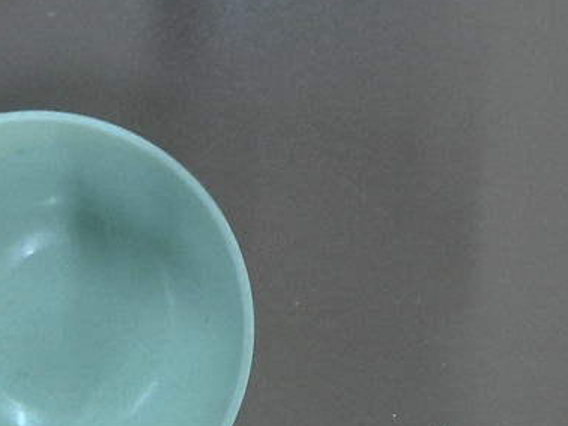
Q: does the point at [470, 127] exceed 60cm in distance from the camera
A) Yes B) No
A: B)
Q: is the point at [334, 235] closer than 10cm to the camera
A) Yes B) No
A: B)
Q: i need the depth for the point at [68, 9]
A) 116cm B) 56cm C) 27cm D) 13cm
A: C)
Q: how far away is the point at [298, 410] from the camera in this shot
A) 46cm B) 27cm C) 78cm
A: B)
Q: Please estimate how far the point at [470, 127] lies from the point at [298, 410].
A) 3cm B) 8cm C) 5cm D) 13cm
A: D)
